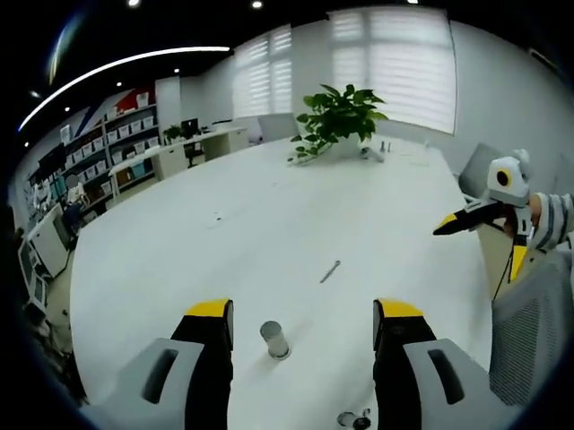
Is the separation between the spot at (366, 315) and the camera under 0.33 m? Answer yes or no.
yes
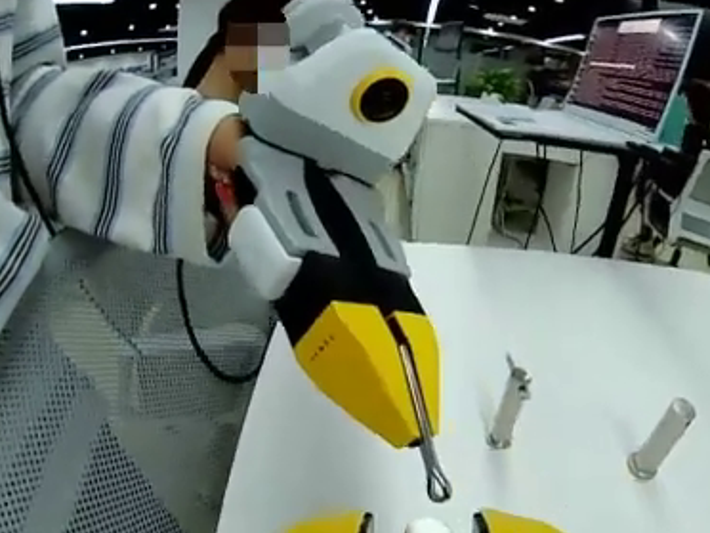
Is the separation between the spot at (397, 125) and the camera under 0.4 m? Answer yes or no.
yes
